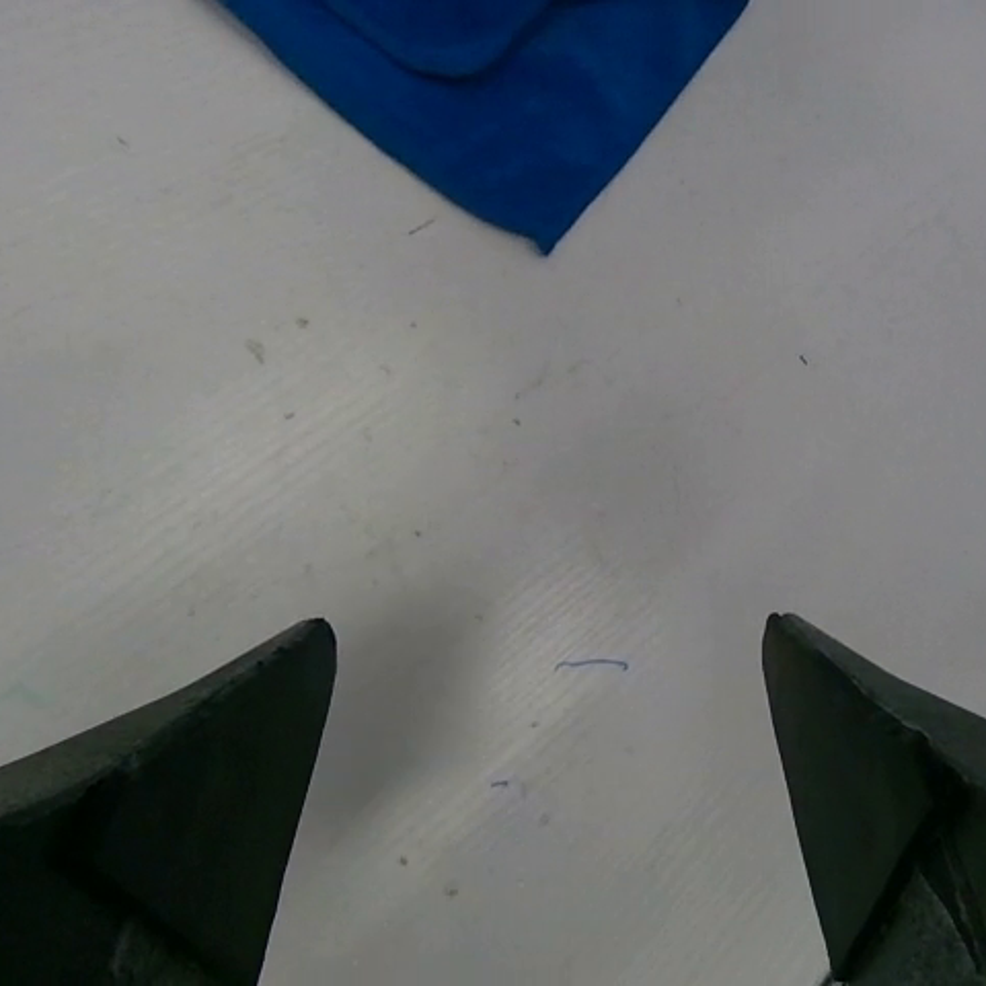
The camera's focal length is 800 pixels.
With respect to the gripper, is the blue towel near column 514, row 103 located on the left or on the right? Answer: Left, as far as I can tell.
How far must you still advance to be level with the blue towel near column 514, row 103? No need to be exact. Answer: Approx. 183mm.
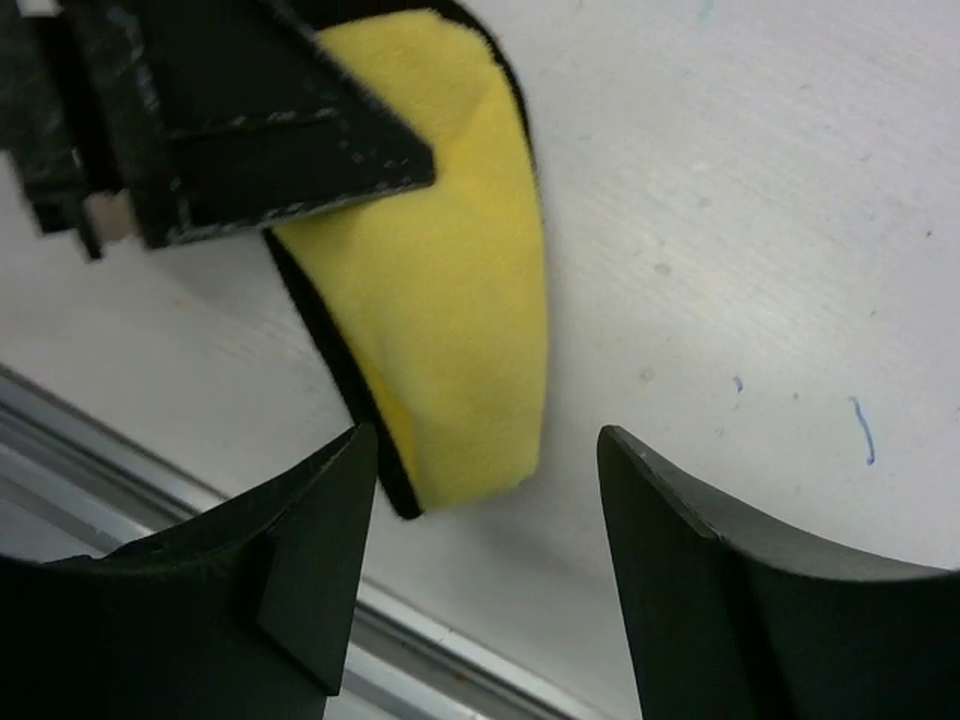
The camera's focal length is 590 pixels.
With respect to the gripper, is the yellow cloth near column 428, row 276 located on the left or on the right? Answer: Left, as far as I can tell.
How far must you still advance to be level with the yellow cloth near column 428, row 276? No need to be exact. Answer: Approx. 47mm.
